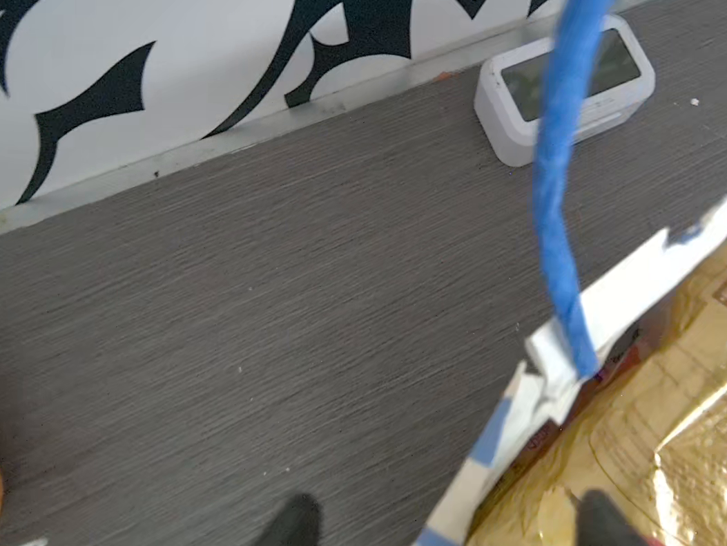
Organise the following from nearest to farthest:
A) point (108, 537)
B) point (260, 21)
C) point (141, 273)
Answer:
point (108, 537) < point (260, 21) < point (141, 273)

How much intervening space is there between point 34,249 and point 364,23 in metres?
0.300

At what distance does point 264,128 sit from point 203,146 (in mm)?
54

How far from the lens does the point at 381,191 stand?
37.9cm

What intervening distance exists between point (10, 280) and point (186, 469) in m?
0.187

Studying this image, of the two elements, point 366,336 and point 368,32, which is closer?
point 366,336

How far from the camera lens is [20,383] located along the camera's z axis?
362 mm

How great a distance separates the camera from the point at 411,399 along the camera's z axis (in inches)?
13.09

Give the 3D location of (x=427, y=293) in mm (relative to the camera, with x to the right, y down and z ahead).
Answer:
(52, 14, 352)

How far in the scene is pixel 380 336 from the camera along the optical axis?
1.138 feet

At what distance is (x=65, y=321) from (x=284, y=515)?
13.49 inches

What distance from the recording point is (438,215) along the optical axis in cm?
36.9

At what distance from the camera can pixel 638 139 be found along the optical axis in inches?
14.62

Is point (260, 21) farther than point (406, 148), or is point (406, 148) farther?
point (406, 148)

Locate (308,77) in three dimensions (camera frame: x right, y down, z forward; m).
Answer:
(-0.044, -0.161, 0.414)

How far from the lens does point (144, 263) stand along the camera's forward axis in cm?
37.9

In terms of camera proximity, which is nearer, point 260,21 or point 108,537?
point 108,537

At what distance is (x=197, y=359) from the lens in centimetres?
35.5

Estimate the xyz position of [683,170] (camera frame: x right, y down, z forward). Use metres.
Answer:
(0.278, -0.084, 0.360)

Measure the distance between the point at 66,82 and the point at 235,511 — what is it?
11.48 inches

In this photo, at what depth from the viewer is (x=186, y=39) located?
34.7 cm

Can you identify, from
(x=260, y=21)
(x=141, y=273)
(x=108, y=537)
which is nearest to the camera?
(x=108, y=537)

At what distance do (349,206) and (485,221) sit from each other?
11.0cm
